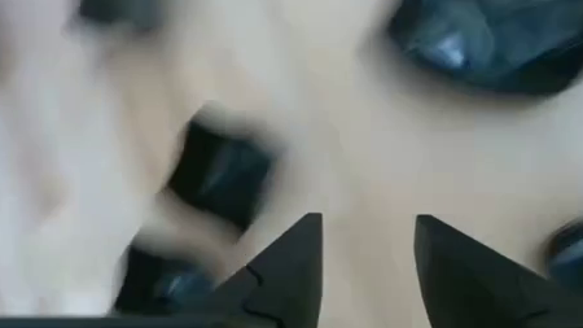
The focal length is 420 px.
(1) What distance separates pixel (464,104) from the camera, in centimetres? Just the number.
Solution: 33.9
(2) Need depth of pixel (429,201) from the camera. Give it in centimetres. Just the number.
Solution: 34.3
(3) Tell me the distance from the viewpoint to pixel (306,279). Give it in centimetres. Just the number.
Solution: 7.8
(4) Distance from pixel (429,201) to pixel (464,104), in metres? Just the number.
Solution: 0.087
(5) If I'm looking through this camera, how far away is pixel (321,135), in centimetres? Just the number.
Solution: 37.5
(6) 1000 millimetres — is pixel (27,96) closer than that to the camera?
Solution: Yes.
